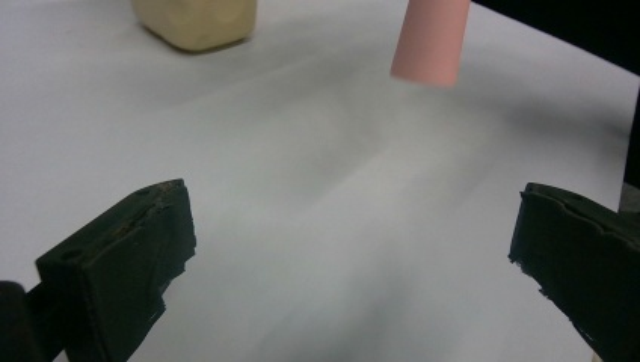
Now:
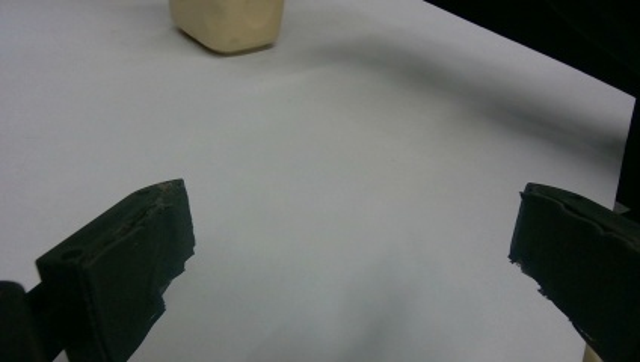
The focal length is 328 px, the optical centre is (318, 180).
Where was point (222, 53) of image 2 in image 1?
[191, 51]
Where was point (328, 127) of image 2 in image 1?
[309, 132]
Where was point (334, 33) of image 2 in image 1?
[316, 21]
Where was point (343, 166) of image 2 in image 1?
[326, 178]
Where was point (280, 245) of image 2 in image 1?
[254, 280]
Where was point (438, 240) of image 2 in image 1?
[431, 259]
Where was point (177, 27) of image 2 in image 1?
[141, 24]
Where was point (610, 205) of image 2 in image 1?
[613, 203]
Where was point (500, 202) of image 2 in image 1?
[497, 208]
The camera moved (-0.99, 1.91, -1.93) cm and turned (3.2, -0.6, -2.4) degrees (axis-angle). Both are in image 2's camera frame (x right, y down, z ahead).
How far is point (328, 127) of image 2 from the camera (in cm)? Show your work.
Same point in image 1: (309, 132)
Lens distortion: small
With the camera's turn undone = (309, 132) rotated by (-3.2, 0.6, 2.4) degrees = (314, 150)
Disparity in y = 150 - 127 = 23 px
Pixels from centre = 150 - 180 = -30 px
Depth = (focal length * move down - pixels from centre * move ahead) / disparity = (328 * 1.91 - (-30) * (-1.93)) / 23 = (626.48 - 57.9) / 23 = 568.58 / 23 = 24.7 cm
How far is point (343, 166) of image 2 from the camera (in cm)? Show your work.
Same point in image 1: (326, 178)
Lens distortion: small
With the camera's turn undone = (326, 178) rotated by (-3.2, 0.6, 2.4) degrees = (329, 197)
Disparity in y = 197 - 166 = 31 px
Pixels from centre = 197 - 180 = 17 px
Depth = (focal length * move down - pixels from centre * move ahead) / disparity = (328 * 1.91 - 17 * (-1.93)) / 31 = (626.48 - (-32.81)) / 31 = 659.29 / 31 = 21.3 cm
